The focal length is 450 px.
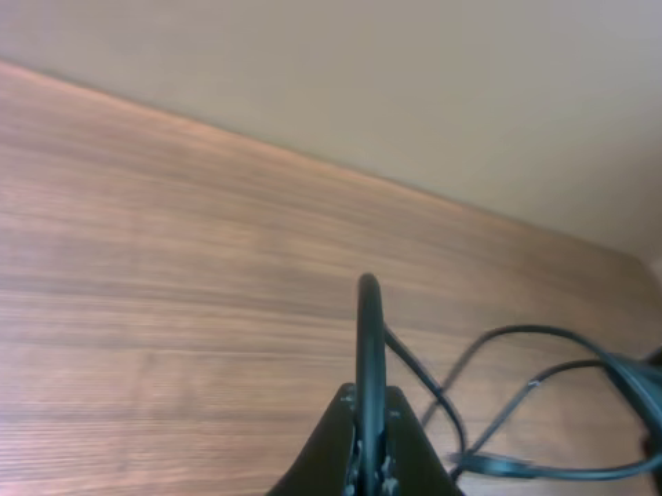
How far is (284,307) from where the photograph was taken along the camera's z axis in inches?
17.12

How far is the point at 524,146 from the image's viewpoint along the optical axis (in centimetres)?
60.0

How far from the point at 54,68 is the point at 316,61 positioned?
25.8 cm

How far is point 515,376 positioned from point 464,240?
202 mm

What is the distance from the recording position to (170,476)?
31.7 cm

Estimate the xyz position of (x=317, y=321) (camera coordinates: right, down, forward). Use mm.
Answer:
(-12, 72, 442)

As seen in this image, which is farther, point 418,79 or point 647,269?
point 647,269

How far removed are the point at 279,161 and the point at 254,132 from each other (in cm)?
4.6

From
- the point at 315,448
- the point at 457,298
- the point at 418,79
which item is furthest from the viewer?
the point at 457,298

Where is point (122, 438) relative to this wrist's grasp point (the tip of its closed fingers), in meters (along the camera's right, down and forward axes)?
(-0.151, 0.097, 0.224)

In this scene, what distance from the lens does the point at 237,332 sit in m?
0.400

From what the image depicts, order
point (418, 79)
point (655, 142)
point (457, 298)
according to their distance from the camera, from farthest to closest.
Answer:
point (655, 142) → point (457, 298) → point (418, 79)

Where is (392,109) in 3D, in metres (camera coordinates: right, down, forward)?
(0.075, -0.168, 0.537)

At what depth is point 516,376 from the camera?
51.8 centimetres

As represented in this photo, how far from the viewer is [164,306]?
1.263 feet

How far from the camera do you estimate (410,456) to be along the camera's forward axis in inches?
2.46

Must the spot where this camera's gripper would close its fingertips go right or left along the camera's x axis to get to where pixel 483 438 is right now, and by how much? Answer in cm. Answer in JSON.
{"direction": "right", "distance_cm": 14.8}

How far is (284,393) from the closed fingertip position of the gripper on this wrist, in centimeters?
30.8

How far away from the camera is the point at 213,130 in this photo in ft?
1.737

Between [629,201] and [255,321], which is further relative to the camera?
[629,201]

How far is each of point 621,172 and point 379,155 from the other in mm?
393

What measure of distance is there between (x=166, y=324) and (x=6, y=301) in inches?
4.21

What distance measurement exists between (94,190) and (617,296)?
0.792 metres

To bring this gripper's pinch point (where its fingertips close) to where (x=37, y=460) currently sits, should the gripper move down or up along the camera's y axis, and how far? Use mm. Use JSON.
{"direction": "down", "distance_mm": 98}

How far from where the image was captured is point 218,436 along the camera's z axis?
345mm

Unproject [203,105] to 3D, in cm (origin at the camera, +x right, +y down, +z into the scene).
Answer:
(-14.2, -16.0, 51.6)

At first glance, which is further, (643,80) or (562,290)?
(562,290)
